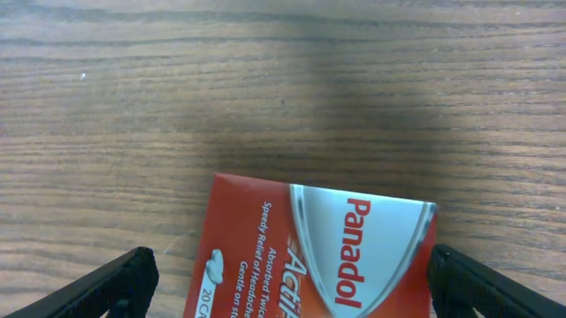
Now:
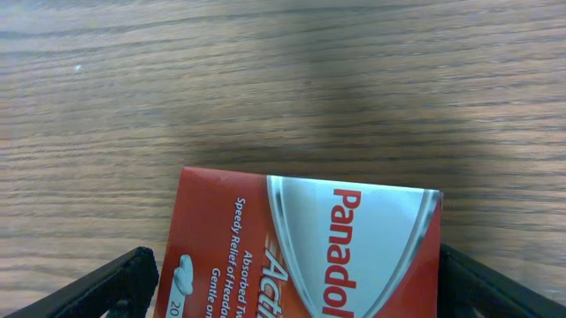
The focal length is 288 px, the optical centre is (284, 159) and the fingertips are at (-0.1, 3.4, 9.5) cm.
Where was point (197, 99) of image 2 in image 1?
[190, 110]
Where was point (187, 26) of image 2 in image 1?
[184, 44]
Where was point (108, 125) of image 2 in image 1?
[109, 129]
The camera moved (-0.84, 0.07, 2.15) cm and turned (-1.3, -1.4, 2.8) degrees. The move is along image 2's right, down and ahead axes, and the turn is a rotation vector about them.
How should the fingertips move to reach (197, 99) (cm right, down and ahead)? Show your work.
Same point in image 1: (190, 110)
Lens distortion: small
Corrected for the turn = (190, 110) rotated by (1.3, 1.4, -2.8) degrees = (195, 108)
Parallax in y = 108 - 99 = 9 px, too small to triangulate
Depth ≈ 14.4 cm
Right of the camera = (x - centre x) × depth / focal length = (197 - 284) × 14.4 / 288 = -4.3 cm
Down from the camera = (y - centre y) × depth / focal length = (99 - 159) × 14.4 / 288 = -3.0 cm
From the fingertips = (right, down, depth) - fingertips = (-4.3, -3.0, 14.4) - (-0.1, 3.4, 9.5) = (-4.2, -6.4, 4.9) cm
Is that point where the fingertips would close? no
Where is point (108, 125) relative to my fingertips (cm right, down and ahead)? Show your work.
Same point in image 1: (109, 129)
Lens distortion: small
Corrected for the turn = (109, 129) rotated by (1.3, 1.4, -2.8) degrees = (117, 131)
Parallax in x = 117 - 108 = 9 px, too small to triangulate
Depth ≈ 15.1 cm
Right of the camera ≈ -9.4 cm
Down from the camera ≈ -1.8 cm
From the fingertips = (right, down, depth) - fingertips = (-9.4, -1.8, 15.1) - (-0.1, 3.4, 9.5) = (-9.3, -5.2, 5.6) cm
Is that point where the fingertips would close? no
